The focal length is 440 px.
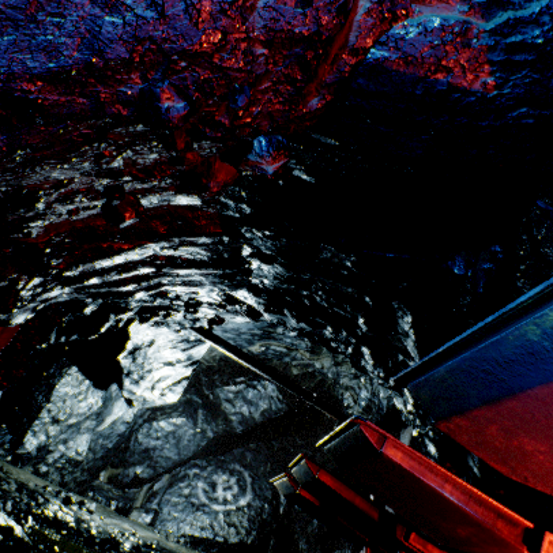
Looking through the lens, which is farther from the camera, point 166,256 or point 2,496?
point 2,496

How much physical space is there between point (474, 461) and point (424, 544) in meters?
2.65

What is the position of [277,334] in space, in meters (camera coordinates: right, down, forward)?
(0.02, 1.58, 11.62)

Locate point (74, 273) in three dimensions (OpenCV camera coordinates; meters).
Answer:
(-1.69, -0.02, 3.68)

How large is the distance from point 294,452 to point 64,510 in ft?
29.3

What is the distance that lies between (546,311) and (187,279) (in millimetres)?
3588

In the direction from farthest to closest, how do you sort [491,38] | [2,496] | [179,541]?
[179,541]
[2,496]
[491,38]

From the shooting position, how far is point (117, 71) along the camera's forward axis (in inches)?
65.1

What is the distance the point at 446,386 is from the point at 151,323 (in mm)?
6497

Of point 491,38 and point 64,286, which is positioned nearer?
point 491,38

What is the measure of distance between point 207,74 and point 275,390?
15.0m

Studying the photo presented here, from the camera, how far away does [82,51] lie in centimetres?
156

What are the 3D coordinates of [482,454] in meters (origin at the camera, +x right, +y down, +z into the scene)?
(1.44, 1.25, 2.96)

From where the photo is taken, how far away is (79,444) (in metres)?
12.5

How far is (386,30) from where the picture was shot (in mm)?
1933

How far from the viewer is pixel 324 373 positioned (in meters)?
13.3

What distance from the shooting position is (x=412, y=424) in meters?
5.39

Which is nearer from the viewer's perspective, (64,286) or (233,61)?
(233,61)

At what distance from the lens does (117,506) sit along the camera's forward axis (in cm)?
1274

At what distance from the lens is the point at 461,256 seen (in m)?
3.63

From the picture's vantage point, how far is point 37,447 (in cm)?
1129

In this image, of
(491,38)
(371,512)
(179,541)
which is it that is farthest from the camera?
(179,541)

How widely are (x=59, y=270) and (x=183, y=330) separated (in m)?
5.58
